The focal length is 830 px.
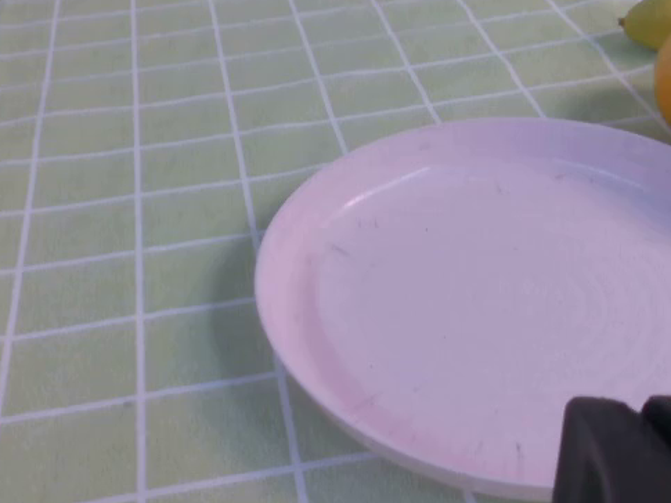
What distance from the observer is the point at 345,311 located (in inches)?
12.02

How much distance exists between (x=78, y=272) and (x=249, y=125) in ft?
0.410

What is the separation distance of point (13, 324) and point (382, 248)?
0.475ft

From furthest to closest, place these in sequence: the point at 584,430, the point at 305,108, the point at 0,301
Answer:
the point at 305,108 → the point at 0,301 → the point at 584,430

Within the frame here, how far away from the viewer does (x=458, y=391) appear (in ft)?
0.897

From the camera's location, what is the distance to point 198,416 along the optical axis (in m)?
0.274

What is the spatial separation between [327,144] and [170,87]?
0.106 meters

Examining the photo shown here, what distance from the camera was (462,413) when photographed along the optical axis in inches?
10.49

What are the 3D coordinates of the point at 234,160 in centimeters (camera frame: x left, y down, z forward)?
(4.7, -4.3, 39.2)

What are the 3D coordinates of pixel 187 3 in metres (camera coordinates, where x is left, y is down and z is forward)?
(0.094, -0.157, 0.536)

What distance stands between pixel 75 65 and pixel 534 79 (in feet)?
0.831

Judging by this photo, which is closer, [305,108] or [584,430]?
[584,430]

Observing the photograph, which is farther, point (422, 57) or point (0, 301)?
point (422, 57)

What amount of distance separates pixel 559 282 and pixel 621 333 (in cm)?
3.1

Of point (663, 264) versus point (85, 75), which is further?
point (85, 75)

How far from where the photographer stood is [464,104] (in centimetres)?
42.0

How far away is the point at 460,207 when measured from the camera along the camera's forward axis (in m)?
0.347

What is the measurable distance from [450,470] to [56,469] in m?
0.124

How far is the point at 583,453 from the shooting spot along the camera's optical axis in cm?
10.0

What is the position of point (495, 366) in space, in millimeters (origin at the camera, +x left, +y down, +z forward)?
(-54, 39, 281)

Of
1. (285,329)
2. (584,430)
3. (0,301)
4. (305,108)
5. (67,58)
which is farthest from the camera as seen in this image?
(67,58)

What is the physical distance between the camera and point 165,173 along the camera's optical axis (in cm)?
38.7

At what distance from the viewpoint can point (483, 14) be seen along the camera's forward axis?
0.497m
